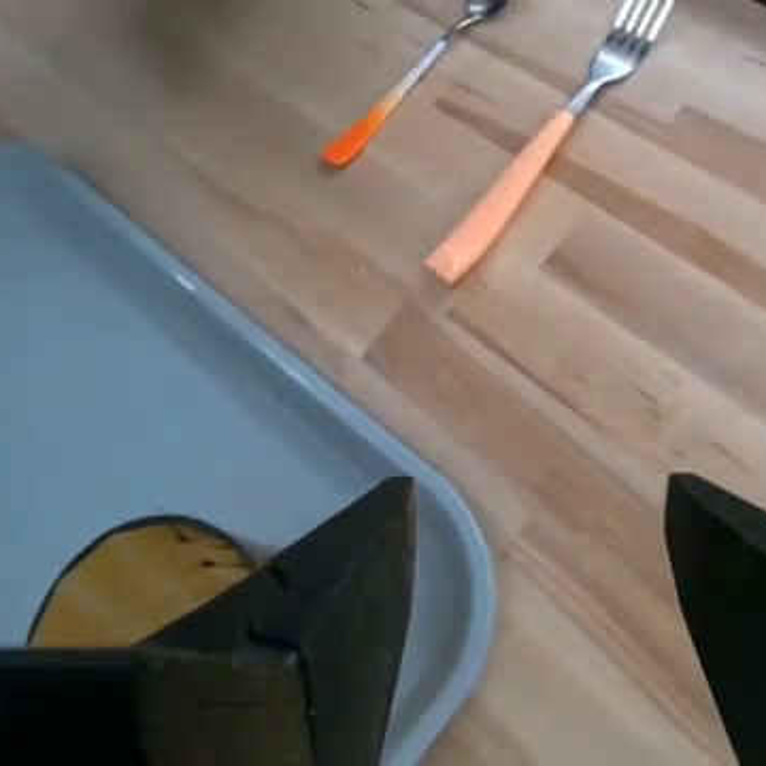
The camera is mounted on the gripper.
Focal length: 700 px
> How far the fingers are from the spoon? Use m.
My estimate: 0.332 metres.
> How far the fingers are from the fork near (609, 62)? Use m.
My estimate: 0.328 metres.
